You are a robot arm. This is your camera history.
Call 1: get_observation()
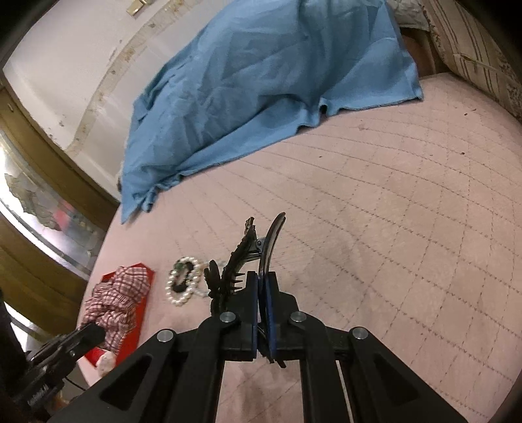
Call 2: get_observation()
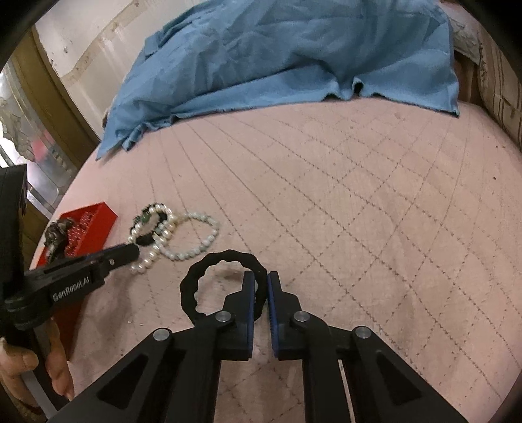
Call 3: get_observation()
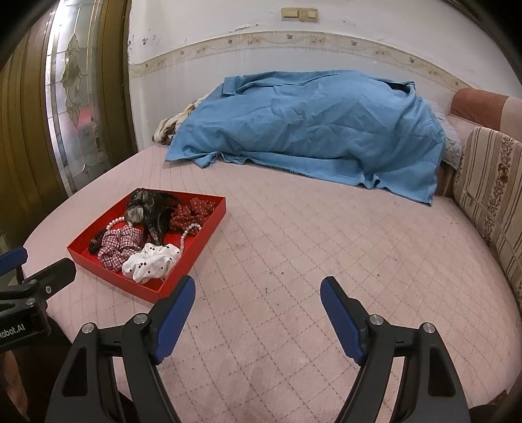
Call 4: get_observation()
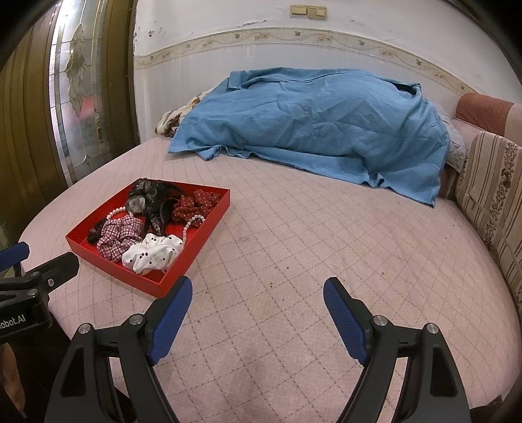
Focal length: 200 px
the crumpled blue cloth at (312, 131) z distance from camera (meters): 0.544
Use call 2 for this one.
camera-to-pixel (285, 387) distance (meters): 0.091
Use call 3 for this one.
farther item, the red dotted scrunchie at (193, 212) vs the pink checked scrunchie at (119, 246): red dotted scrunchie
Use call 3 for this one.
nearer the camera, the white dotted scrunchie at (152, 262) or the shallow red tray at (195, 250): white dotted scrunchie
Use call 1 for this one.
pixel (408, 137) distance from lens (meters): 0.198
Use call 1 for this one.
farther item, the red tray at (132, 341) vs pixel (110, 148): pixel (110, 148)
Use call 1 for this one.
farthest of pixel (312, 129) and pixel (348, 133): pixel (312, 129)
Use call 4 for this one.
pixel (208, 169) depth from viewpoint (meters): 0.539
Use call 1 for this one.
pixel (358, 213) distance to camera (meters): 0.191
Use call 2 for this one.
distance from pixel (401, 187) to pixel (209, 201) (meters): 0.190
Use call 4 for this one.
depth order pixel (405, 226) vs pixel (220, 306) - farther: pixel (405, 226)
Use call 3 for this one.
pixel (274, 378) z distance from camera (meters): 0.157
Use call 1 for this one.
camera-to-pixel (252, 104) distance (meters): 0.374
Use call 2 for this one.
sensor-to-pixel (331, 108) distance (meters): 0.254
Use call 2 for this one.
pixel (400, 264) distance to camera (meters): 0.113
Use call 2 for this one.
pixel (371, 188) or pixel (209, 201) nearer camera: pixel (371, 188)
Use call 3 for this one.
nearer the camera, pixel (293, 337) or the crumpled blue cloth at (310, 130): pixel (293, 337)
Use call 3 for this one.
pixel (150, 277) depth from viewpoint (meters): 0.211
